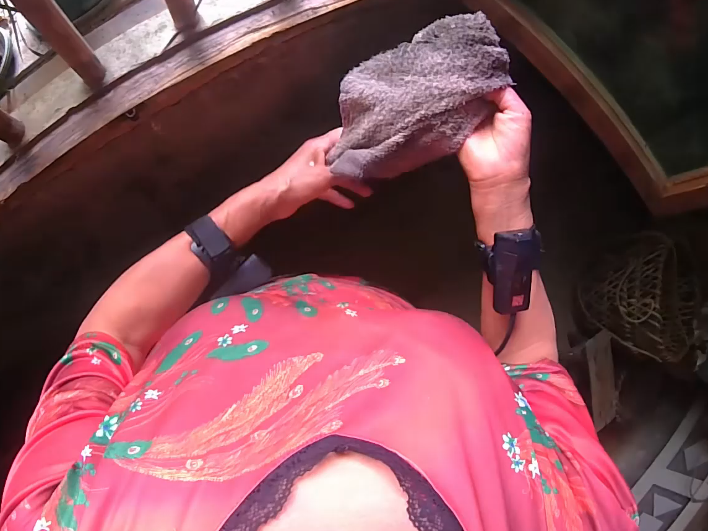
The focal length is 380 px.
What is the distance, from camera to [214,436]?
170 mm

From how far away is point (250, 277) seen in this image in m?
0.38

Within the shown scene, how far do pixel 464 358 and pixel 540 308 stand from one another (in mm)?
151

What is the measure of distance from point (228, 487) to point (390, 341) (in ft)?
0.44

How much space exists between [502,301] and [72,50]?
1.444ft

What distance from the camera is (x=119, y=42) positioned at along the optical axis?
0.29m

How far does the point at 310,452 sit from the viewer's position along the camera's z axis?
0.550ft

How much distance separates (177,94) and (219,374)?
29.3cm

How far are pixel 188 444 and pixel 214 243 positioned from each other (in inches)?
8.40

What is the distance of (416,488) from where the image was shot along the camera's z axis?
0.16m

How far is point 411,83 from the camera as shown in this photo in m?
0.29

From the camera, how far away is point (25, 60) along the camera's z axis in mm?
321

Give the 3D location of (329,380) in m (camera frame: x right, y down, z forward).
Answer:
(-0.012, 0.065, 0.209)

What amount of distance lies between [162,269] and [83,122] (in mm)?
178

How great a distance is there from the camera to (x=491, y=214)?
1.053 feet

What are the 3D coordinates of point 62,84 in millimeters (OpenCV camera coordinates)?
(-301, -187, 278)

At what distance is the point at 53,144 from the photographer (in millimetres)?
284

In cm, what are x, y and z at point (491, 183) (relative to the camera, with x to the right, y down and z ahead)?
(12.1, -6.8, 31.1)

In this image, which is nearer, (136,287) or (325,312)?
(325,312)
